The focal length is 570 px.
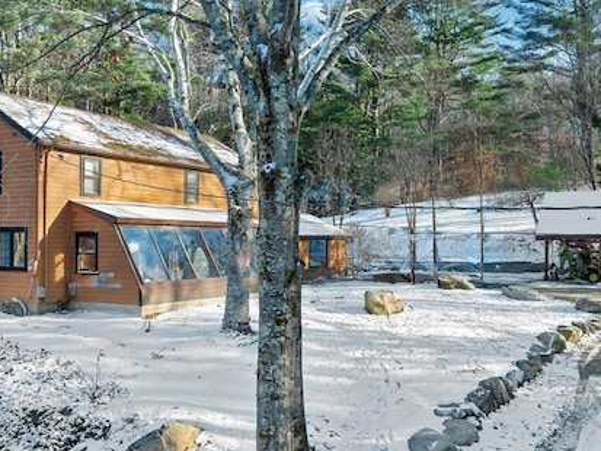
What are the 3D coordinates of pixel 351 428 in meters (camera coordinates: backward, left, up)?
(-5.74, -0.53, -2.10)

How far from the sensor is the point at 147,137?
59.2 ft

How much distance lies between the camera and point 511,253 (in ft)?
82.3

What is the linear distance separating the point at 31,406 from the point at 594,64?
89.4 ft

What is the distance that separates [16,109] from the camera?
14905mm

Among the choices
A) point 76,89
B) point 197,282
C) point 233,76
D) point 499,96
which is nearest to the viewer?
point 233,76

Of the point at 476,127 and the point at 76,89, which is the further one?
the point at 476,127

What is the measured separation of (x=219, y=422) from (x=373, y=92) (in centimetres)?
2748

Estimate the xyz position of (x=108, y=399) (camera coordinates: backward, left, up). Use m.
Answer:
(-6.50, 2.21, -2.00)

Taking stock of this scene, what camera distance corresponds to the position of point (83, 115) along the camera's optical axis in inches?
667

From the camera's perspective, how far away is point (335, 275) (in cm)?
2202

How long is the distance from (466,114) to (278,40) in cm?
2975

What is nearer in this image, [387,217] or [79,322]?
[79,322]

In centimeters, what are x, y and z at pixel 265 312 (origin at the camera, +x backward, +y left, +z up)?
(-458, 28, -71)

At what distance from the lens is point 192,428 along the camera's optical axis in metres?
5.37

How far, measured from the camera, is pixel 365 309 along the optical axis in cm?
1107

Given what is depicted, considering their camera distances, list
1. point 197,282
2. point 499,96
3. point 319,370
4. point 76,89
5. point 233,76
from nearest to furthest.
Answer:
1. point 319,370
2. point 233,76
3. point 197,282
4. point 76,89
5. point 499,96

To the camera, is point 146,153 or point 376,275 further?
point 376,275

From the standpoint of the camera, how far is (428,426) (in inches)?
229

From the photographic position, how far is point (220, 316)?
38.0ft

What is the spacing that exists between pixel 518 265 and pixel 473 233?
139 inches

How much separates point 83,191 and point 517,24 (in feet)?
74.8

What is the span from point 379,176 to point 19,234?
2074 centimetres
